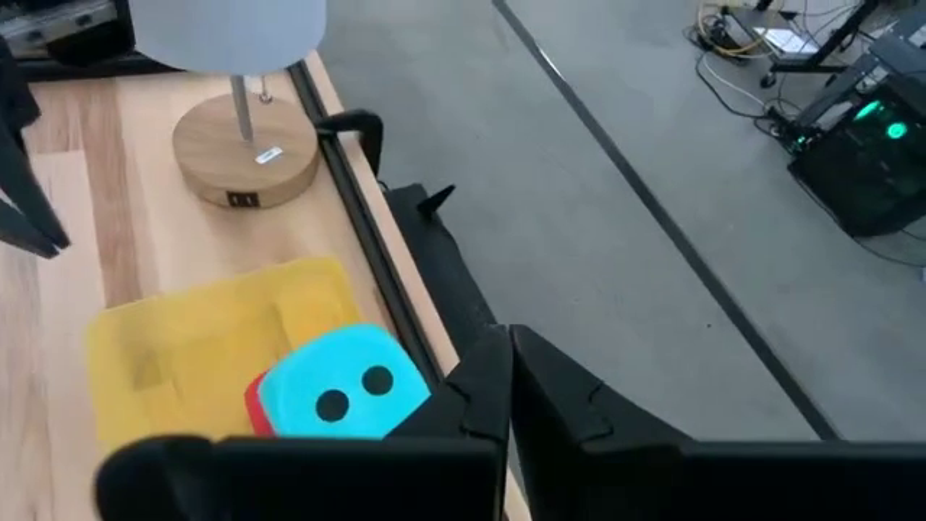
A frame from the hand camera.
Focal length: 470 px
**Are my finger tips less than 18 cm off from the yellow tray seen at [181, 348]? Return a boolean.**
False

